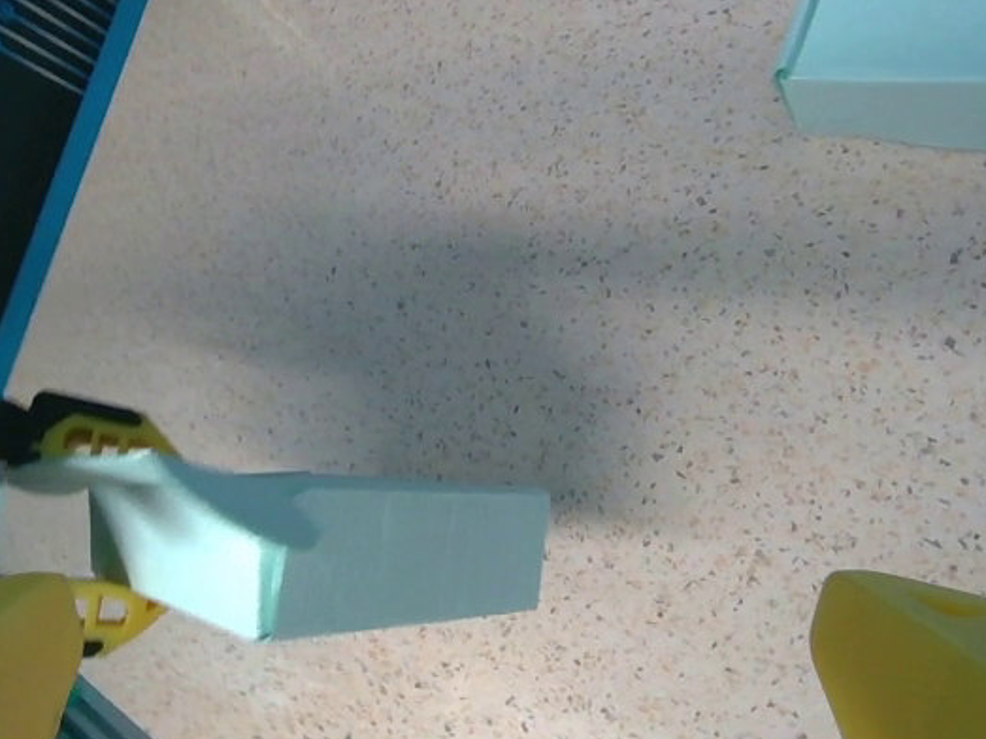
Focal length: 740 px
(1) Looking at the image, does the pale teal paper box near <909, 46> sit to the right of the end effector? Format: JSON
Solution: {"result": true}
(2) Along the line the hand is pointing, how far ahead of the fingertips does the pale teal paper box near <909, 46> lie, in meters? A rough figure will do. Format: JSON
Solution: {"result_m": 0.20}
